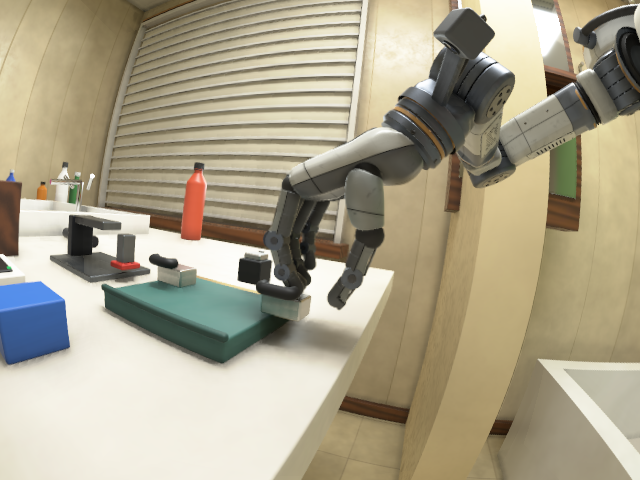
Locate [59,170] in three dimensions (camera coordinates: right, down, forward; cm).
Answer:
(-194.5, -51.9, 161.6)

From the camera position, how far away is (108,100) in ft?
6.201

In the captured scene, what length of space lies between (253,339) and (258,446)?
110 mm

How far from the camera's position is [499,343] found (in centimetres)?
61.2

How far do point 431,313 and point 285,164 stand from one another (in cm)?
100.5

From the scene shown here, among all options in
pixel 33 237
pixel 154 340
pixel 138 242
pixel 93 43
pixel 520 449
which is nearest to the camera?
pixel 154 340

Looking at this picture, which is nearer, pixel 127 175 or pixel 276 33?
pixel 276 33

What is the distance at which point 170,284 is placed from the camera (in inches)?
10.84

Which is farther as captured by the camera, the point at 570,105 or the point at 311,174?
the point at 570,105

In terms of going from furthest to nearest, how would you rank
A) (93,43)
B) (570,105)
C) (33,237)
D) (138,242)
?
(93,43), (138,242), (33,237), (570,105)

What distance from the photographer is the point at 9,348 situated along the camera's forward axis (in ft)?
0.318

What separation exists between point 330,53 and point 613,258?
1.798 m

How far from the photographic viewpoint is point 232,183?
1577mm

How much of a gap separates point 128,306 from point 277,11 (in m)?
1.944

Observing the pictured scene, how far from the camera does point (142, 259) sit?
447mm

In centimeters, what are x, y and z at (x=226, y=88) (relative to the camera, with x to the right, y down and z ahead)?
(-55.9, -90.5, 158.7)

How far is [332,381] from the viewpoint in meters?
0.179

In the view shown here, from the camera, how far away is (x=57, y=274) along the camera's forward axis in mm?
269

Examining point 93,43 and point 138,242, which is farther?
point 93,43

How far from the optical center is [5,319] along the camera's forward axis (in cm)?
9.6

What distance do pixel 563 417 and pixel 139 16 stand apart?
3757mm

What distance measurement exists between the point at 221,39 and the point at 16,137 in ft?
5.188

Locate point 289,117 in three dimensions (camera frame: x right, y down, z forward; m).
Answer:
(-0.158, -0.633, 1.466)
